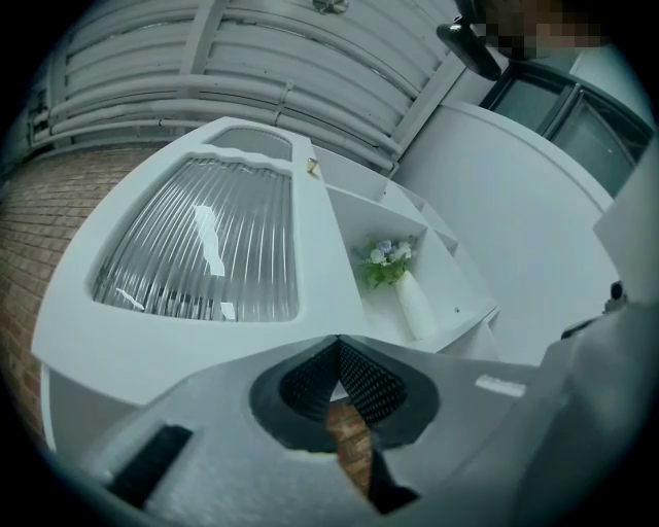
Operator: What is the depth value of the surface at (381, 136)? Roughly is fine.
Robot: 946 millimetres
Operator: the depth at the vase at (414, 304)? Roughly is fine.
Robot: 381 millimetres
Operator: I want to know how far the surface at (379, 149) is from the camera. Roughly is fine.
Robot: 1137 millimetres
Operator: Which one is farther, camera-wise: the surface at (324, 275) or the surface at (450, 287)?
Robot: The surface at (450, 287)
Operator: Depth estimate for the surface at (469, 302), please. Roughly is fine.
Robot: 335 millimetres
Operator: how far away is the surface at (336, 322) from the camera in this shot
Roughly is fine.
Robot: 122 millimetres
